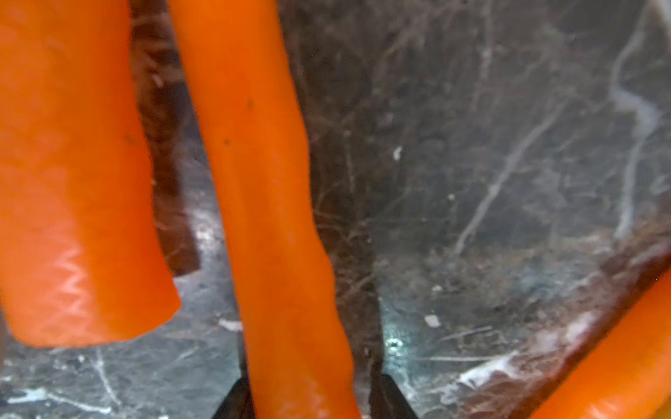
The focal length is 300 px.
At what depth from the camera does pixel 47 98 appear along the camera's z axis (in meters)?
0.042

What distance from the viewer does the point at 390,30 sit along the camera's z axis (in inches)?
2.26

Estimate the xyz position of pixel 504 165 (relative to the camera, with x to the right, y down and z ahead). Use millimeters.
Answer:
(38, -9, 71)

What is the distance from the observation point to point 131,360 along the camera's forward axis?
0.085 meters

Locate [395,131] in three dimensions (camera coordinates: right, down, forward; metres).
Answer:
(0.012, -0.015, 0.065)

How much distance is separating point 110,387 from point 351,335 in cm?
7.9

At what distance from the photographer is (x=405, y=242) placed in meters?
0.077

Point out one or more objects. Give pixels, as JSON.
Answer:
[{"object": "orange-handled sickle", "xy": [286, 233]}]

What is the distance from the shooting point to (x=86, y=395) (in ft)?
0.294

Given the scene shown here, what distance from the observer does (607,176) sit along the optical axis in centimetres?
7.5

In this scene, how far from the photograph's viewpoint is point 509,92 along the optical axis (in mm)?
64

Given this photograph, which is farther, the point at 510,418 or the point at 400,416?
the point at 510,418

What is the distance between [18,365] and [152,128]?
86mm

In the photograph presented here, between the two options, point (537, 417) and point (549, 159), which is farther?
point (537, 417)

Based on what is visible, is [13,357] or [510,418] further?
[510,418]

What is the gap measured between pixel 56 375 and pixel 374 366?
0.099 metres

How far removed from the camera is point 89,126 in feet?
0.151

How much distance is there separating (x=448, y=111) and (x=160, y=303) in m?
0.072
